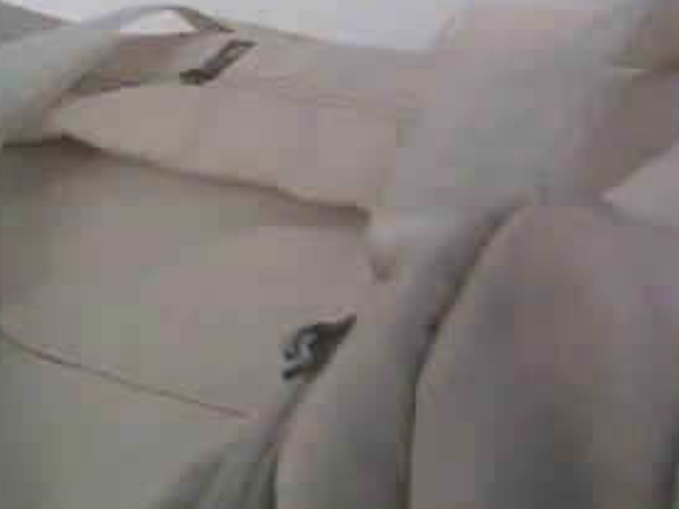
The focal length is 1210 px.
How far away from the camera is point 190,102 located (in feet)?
1.258

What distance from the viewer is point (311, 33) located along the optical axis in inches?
20.72

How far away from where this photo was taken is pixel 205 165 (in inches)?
14.43

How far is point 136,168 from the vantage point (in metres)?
0.389

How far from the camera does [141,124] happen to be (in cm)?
38.8

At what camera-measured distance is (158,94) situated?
391mm

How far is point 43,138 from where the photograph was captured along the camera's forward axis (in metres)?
0.411
